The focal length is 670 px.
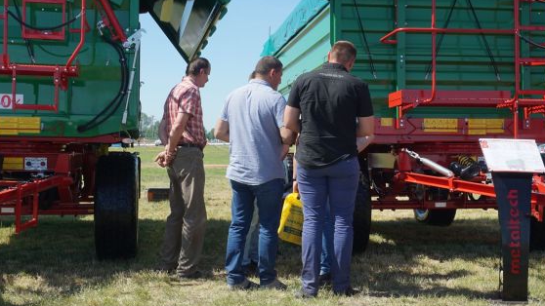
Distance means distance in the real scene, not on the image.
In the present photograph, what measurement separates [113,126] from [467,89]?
3.31m

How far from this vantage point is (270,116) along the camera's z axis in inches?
189

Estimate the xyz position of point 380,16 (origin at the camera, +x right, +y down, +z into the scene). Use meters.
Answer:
(1.02, -1.30, 6.34)

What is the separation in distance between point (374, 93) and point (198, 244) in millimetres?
2288

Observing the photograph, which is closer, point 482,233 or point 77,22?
point 77,22

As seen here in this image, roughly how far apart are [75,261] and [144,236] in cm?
159

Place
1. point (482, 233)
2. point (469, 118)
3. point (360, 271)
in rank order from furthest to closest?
1. point (482, 233)
2. point (469, 118)
3. point (360, 271)

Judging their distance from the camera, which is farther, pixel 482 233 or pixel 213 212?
pixel 213 212

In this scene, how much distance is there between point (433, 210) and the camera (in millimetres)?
8393

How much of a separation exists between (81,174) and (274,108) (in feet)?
8.23

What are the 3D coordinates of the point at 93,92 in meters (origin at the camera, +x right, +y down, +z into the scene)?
(-1.40, -0.48, 5.28)

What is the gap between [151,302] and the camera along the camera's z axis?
427 centimetres

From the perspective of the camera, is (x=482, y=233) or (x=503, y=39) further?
(x=482, y=233)

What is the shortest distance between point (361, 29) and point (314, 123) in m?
2.08

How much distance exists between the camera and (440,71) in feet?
20.8

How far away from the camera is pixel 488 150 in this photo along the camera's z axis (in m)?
4.27

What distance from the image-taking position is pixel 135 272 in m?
5.17

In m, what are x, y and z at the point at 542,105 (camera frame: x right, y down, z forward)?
(2.45, -0.43, 6.02)

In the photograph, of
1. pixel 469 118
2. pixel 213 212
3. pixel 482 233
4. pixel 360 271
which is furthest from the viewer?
pixel 213 212

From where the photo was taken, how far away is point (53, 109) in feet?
16.2

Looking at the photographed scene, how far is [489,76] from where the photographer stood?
638 centimetres

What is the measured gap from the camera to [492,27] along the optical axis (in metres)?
6.42

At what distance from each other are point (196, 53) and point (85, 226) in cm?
257
